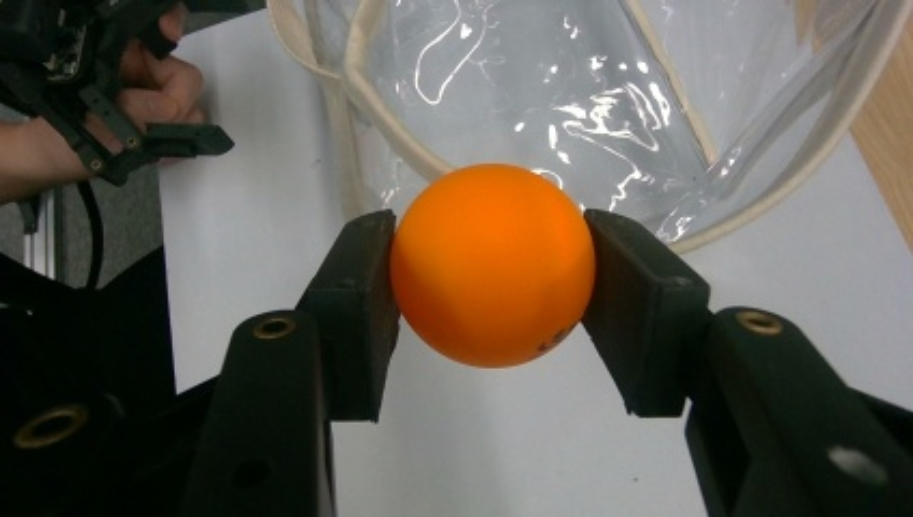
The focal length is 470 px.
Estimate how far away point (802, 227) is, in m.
0.302
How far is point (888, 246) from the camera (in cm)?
29.3
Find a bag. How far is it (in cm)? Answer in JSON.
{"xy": [677, 106], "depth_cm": 32.7}
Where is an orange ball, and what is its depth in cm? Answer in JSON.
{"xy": [492, 257], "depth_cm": 8.8}
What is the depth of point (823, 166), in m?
0.309
